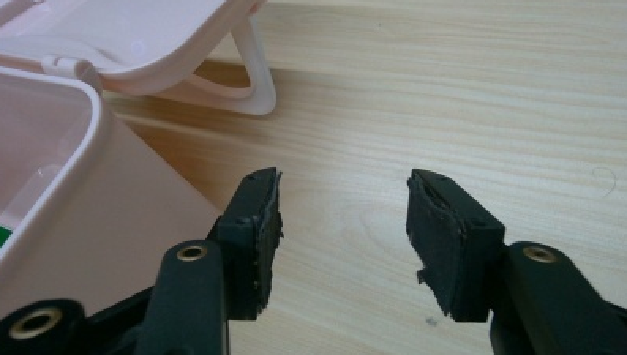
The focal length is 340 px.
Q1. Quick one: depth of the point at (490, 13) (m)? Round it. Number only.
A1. 0.27

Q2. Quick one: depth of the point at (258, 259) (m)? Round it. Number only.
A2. 0.07

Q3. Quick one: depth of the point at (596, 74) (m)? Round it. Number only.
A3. 0.23

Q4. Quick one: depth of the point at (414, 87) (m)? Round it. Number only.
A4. 0.25

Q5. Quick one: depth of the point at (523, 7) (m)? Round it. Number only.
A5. 0.27

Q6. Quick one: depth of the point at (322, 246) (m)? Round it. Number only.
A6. 0.21

